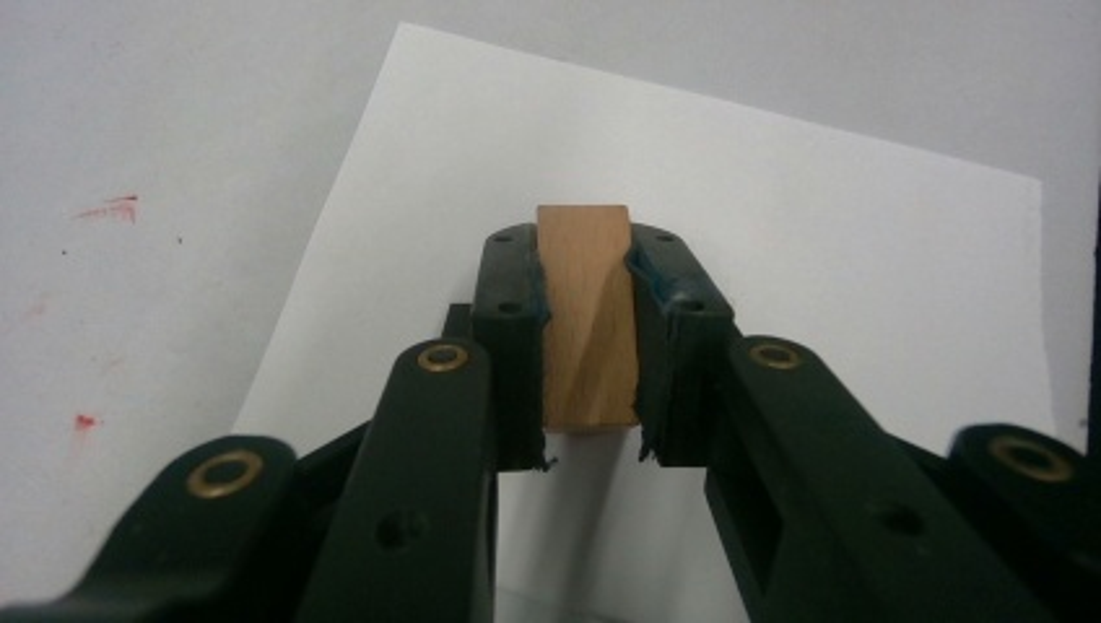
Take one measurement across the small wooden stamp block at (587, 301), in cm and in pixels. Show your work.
Actual size ≈ 3.9 cm
Endpoints: (585, 207), (592, 430)
Apparent size = sqrt((592 - 585)^2 + (430 - 207)^2) = 223 px
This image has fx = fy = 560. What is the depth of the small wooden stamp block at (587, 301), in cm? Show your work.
Distance = focal length * actual size / apparent size = 560 * 3.9 / 223 = 9.8 cm
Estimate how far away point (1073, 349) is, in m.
0.11
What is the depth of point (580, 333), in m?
0.10
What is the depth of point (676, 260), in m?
0.09
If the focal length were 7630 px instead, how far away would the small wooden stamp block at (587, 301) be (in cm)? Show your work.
Distance = focal length * actual size / apparent size = 7630 * 3.9 / 223 = 133.4 cm
